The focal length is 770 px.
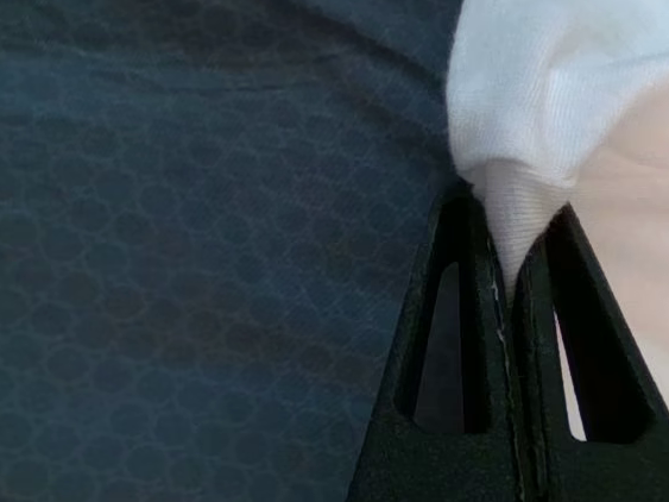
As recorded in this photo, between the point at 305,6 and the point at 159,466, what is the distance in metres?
0.100

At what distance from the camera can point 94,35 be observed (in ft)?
0.522

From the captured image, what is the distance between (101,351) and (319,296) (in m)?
0.043

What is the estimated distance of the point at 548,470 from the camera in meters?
0.082

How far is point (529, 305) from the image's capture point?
10.0cm

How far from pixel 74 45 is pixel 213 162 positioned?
3.5 cm

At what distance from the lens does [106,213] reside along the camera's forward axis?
15.5 centimetres

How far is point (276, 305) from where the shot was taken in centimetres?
16.3

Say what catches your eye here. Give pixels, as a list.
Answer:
- cloth (618, 25)

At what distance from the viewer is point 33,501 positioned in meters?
0.150

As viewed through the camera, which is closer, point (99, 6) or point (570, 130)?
point (570, 130)

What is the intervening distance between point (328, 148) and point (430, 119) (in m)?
0.025

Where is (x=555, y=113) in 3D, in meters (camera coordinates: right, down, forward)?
(0.037, -0.023, 0.126)

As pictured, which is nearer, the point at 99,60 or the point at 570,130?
the point at 570,130

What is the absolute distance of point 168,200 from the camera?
159 millimetres

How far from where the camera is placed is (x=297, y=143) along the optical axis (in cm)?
16.7

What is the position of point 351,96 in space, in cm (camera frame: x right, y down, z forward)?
(0.4, -3.4, 17.0)
